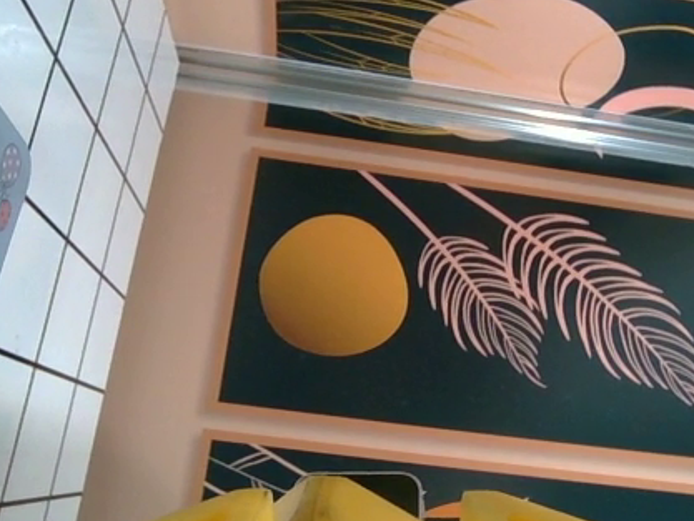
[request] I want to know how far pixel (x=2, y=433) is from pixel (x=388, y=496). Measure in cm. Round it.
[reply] roughly 35 centimetres
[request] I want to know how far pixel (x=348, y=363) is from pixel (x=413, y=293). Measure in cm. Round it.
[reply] roughly 12 centimetres
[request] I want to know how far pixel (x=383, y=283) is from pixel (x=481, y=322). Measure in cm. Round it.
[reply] roughly 13 centimetres
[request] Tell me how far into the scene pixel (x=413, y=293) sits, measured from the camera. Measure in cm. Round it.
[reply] roughly 80 centimetres
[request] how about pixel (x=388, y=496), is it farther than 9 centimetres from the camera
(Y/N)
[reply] Y
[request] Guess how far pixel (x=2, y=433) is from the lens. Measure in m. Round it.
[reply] roughly 0.45 metres
